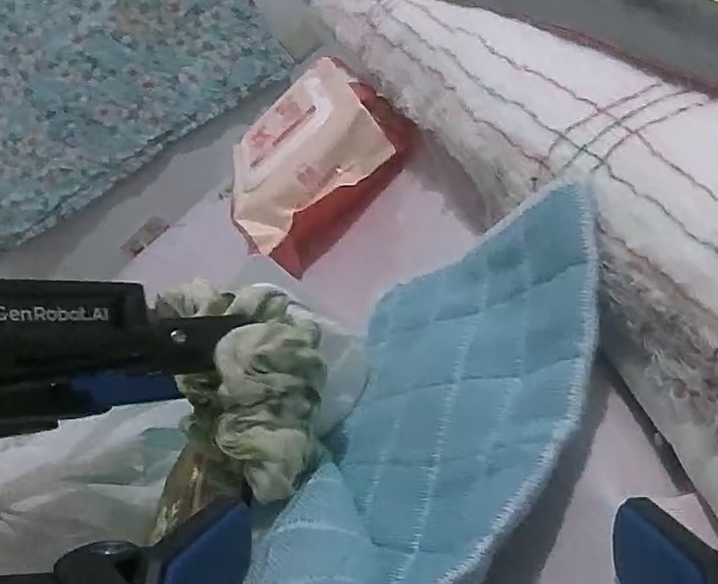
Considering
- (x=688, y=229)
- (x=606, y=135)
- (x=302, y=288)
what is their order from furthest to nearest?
(x=302, y=288)
(x=606, y=135)
(x=688, y=229)

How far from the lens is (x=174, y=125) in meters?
1.848

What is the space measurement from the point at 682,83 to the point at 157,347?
17.4 centimetres

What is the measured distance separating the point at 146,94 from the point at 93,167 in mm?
235

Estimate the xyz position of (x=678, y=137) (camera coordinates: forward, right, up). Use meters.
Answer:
(0.179, 0.082, 0.042)

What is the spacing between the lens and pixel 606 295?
0.181m

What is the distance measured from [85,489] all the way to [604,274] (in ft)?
0.684

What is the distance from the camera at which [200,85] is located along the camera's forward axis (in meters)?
1.818

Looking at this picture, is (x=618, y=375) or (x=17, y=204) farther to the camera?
(x=17, y=204)

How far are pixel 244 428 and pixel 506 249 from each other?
94 mm

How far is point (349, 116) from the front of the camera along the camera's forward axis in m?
0.402

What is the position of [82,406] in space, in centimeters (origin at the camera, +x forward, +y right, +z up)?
(22.6, -8.9, -3.5)

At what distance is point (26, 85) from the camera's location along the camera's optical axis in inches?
68.15

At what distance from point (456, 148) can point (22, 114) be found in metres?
1.785

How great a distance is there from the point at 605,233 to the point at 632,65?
0.078 meters

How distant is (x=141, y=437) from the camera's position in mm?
298

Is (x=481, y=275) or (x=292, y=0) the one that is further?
(x=292, y=0)

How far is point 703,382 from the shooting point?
0.148 m

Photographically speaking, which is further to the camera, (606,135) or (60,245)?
(60,245)

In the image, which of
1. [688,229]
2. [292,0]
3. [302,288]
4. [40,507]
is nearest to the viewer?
[688,229]

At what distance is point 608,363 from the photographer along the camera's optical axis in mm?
187

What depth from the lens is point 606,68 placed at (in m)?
0.230

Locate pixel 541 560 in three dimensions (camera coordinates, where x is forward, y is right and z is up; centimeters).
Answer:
(16.7, 4.3, -6.4)
